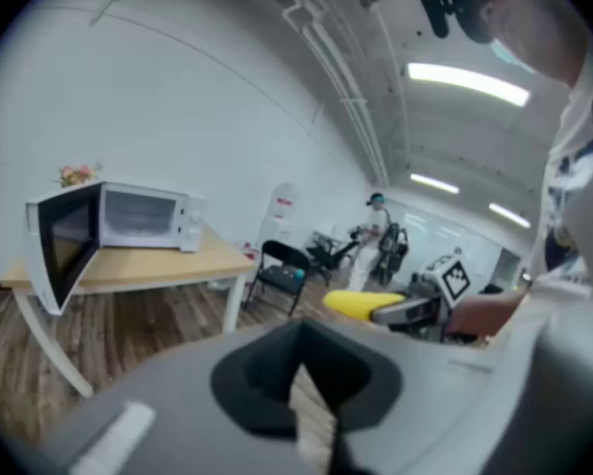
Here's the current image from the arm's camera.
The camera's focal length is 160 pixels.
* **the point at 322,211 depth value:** 3.17 m
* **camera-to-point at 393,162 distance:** 4.49 m
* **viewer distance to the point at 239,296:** 0.81 m
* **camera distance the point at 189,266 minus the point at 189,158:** -0.58 m
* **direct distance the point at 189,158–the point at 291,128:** 1.36 m
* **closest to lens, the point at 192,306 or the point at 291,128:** the point at 192,306
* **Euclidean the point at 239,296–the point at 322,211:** 2.65 m
